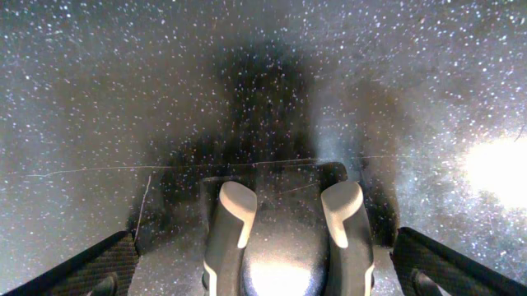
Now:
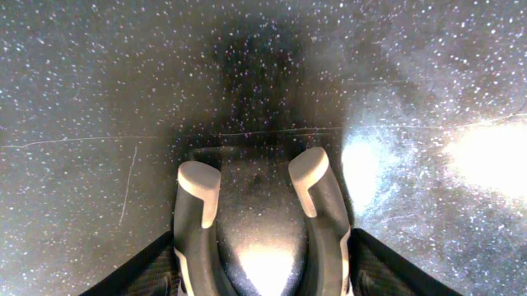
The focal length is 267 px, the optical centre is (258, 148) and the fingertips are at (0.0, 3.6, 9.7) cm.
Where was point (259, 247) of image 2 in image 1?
[264, 271]
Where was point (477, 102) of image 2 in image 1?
[472, 134]
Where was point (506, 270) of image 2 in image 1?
out of view
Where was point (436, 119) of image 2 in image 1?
[434, 150]
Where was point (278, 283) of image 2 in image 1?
out of view
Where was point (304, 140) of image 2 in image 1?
[308, 169]
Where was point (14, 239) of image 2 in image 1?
[32, 262]
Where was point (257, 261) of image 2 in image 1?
[267, 282]
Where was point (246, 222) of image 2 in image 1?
[253, 247]
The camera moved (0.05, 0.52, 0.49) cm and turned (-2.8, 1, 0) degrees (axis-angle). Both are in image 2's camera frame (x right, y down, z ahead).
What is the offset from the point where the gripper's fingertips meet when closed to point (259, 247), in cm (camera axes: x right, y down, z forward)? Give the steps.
Same point in image 1: (264, 271)
Lens distortion: small
Without the rotation = (264, 271) rotated by (2.8, -1, 0) degrees = (259, 255)
Disparity in y = 255 − 247 = 8 px, too small to triangulate
Depth ≈ 9.3 cm
Right of the camera = (x − centre x) × depth / focal length = (259 − 258) × 9.3 / 267 = 0.0 cm
Down from the camera = (y − centre y) × depth / focal length = (247 − 148) × 9.3 / 267 = 3.4 cm
Offset = (right, down, depth) − fingertips = (0.0, 3.4, 9.3) − (0.0, 3.6, 9.7) = (0.0, -0.2, -0.4) cm
Between the fingers? yes
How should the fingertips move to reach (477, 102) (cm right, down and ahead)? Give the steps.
Same point in image 1: (472, 134)
Lens distortion: small
Without the rotation = (472, 134) rotated by (2.8, -1, 0) degrees = (465, 121)
Disparity in y = 121 − 102 = 19 px
Pixels from centre = 121 − 148 = -27 px
Depth = (focal length × move down − pixels from centre × move ahead) / disparity = (267 × 0.52 − (-27) × 0.49) / 19 = (138.84 − (-13.23)) / 19 = 152.07 / 19 = 8.0 cm
Right of the camera = (x − centre x) × depth / focal length = (477 − 258) × 8.0 / 267 = 6.6 cm
Down from the camera = (y − centre y) × depth / focal length = (102 − 148) × 8.0 / 267 = -1.4 cm
Offset = (right, down, depth) − fingertips = (6.6, -1.4, 8.0) − (0.0, 3.6, 9.7) = (6.6, -5.0, -1.7) cm
Between the fingers? no
